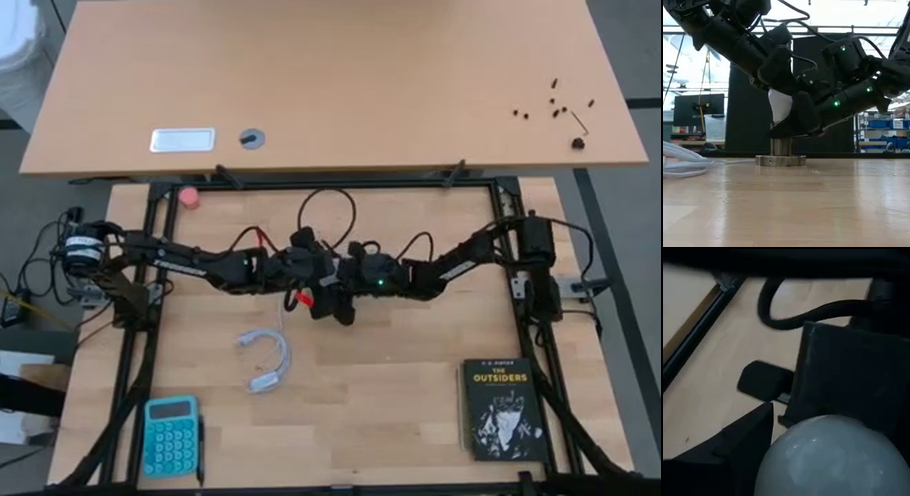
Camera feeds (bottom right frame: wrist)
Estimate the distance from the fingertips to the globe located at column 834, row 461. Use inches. 1.7 inches.
